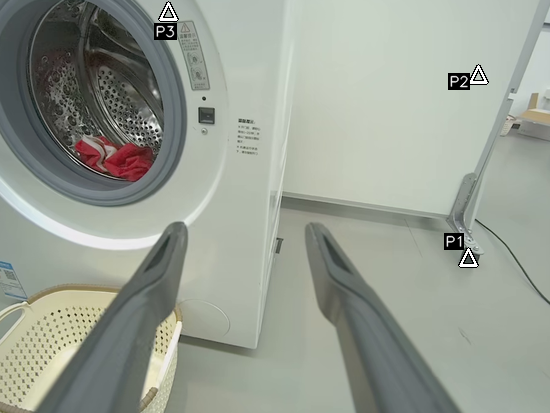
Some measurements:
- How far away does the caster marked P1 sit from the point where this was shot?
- ~92.5 cm
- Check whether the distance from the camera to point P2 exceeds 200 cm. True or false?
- false
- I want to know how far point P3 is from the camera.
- ~31.6 cm
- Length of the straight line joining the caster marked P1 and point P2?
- ~48.5 cm
